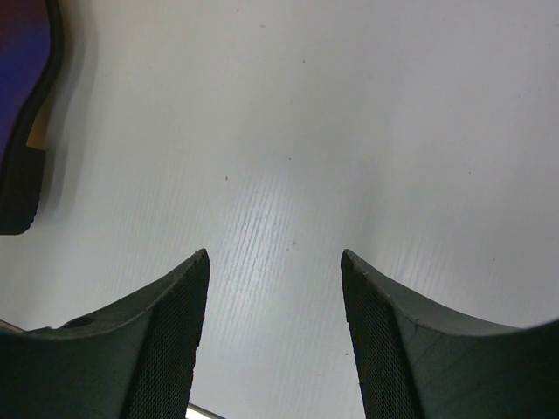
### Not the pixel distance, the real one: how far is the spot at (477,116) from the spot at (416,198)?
I get 7.6cm.

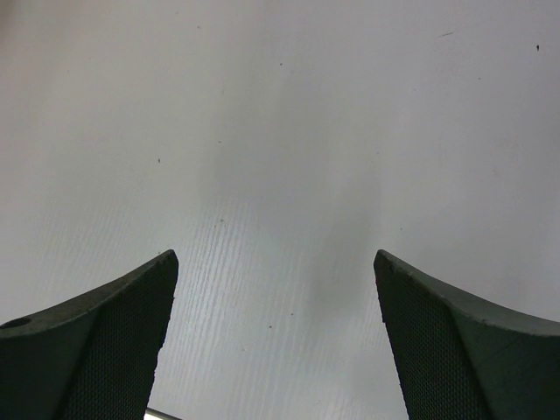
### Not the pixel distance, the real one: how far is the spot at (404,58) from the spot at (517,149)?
I get 12.0cm.

